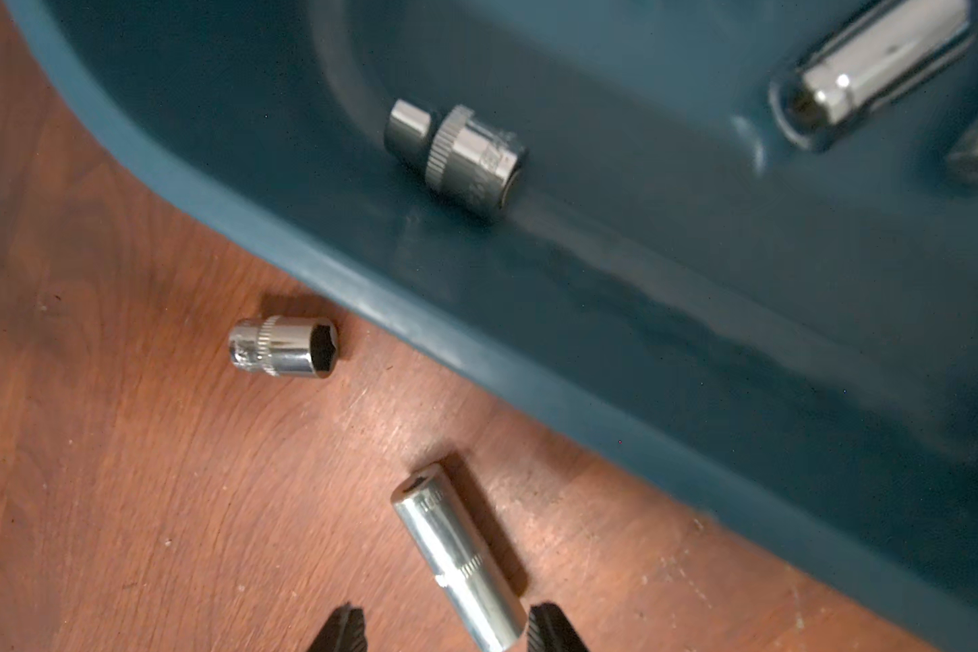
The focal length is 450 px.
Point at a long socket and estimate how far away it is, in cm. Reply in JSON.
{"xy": [456, 561], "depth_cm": 11.9}
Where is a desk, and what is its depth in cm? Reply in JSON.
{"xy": [103, 539], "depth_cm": 17.2}
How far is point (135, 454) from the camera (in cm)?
15.7
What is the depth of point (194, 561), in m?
0.164
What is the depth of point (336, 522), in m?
0.144
